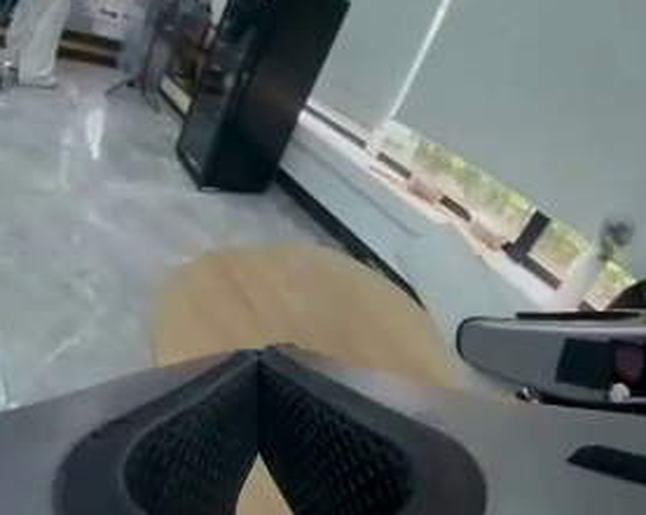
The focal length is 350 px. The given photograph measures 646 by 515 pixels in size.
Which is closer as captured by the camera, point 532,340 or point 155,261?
point 532,340

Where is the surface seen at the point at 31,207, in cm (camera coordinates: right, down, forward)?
(-93.8, -12.4, 90.4)

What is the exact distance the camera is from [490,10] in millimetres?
1284

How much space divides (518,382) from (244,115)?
1.449 meters

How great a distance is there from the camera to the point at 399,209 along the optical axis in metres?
1.504

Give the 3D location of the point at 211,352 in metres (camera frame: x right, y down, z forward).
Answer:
(-0.119, 0.109, 0.384)

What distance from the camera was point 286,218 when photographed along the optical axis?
1.712 metres

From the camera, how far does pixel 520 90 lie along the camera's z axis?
1300mm

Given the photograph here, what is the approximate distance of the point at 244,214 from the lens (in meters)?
1.557

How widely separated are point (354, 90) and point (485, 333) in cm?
187.6

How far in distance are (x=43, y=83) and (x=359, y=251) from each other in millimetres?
2056

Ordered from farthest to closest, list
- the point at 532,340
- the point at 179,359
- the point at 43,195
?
the point at 43,195 > the point at 179,359 > the point at 532,340

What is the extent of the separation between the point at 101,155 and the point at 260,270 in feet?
4.174

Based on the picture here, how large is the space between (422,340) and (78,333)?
0.749 meters

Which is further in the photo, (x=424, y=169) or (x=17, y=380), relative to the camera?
(x=424, y=169)

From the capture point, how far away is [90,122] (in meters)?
1.489

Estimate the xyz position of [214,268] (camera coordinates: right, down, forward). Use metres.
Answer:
(-0.154, 0.018, 0.495)

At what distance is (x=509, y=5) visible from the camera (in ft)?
4.042

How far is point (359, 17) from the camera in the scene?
169.6 centimetres

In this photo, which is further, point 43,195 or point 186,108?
point 186,108

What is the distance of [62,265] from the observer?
835 mm

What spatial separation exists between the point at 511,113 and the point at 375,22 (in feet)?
2.879

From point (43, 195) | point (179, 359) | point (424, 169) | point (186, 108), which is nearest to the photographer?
point (179, 359)
